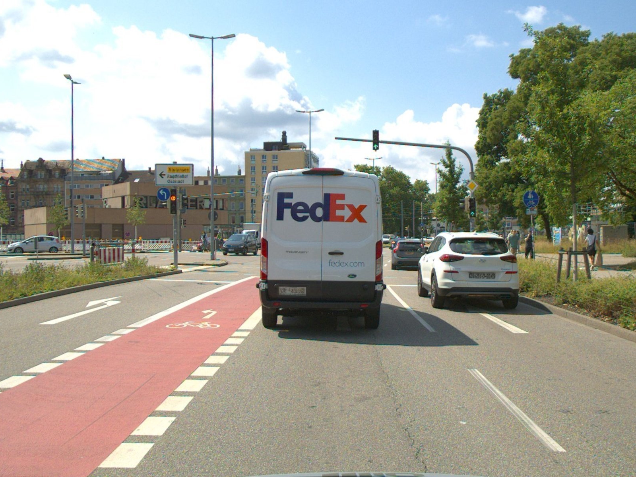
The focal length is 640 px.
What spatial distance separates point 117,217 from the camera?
74.2 meters

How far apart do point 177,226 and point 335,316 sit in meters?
70.1

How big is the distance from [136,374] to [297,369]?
1790 mm

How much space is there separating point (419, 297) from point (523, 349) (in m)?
7.66

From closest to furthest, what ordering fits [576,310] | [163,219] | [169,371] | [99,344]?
1. [169,371]
2. [99,344]
3. [576,310]
4. [163,219]

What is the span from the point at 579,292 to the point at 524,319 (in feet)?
6.09

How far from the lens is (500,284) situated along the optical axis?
1324 cm

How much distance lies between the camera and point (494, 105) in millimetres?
65654

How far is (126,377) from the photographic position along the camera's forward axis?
6975 mm

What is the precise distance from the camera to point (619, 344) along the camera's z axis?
30.7ft

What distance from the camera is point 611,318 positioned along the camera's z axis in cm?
1139

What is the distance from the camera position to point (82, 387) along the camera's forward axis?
21.3 feet

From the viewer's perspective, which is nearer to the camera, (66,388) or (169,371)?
(66,388)

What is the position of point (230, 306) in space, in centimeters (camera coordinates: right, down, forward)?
(-189, 140, 1399)

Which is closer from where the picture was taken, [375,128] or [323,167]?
[323,167]

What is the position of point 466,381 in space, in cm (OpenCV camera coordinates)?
(163, 149, 698)

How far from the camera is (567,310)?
502 inches

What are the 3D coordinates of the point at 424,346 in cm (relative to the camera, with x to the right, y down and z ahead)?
(152, 146, 912)

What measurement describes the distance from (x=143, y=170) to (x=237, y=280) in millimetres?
9759

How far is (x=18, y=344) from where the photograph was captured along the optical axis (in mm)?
8858

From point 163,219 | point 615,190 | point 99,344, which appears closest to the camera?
point 99,344

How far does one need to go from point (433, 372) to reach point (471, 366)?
699 millimetres

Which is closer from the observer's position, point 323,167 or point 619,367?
point 619,367
